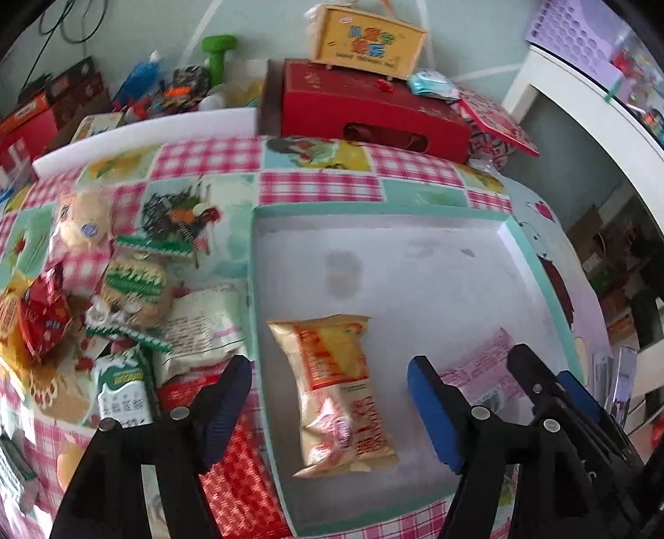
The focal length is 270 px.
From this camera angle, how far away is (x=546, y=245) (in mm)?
304

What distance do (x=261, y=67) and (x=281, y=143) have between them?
360 mm

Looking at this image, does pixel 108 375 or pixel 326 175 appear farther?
pixel 326 175

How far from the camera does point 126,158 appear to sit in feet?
0.781

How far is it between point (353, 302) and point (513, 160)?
0.905 meters

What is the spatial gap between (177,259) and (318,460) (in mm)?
159

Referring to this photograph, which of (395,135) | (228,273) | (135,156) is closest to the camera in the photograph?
(228,273)

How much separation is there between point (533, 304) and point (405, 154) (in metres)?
0.243

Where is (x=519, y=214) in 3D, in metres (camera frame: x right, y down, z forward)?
(0.282, -0.088, 0.329)

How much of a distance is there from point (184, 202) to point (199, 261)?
0.070 metres

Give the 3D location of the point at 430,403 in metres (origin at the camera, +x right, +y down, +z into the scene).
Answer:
(0.036, 0.048, 0.083)

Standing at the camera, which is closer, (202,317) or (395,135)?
(202,317)

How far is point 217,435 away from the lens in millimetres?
68

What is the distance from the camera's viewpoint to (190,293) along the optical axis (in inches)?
6.84

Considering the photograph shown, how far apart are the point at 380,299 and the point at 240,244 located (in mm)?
126

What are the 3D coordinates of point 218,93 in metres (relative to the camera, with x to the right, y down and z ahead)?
(-0.181, -0.292, 0.340)

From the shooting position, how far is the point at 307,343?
0.146 m

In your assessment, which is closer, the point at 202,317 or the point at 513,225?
the point at 202,317

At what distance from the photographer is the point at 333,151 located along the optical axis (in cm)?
29.1

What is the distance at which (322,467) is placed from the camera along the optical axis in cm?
11.4

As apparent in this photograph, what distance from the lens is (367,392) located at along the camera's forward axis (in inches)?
5.67

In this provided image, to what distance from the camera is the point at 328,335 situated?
6.08 inches

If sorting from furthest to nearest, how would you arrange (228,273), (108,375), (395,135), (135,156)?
(395,135)
(135,156)
(228,273)
(108,375)
